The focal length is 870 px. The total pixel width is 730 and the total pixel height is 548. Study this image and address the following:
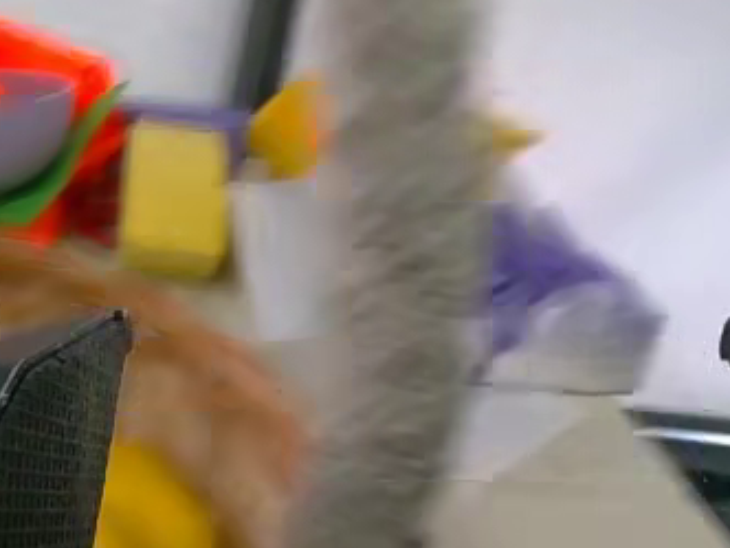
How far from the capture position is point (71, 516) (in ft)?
0.27

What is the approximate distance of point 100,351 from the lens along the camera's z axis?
9.3 centimetres

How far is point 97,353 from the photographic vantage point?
93mm

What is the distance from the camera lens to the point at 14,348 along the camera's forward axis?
80 mm

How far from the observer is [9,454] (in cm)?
6.8

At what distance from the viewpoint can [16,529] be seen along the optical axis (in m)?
0.07

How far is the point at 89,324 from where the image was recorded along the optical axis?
3.74 inches
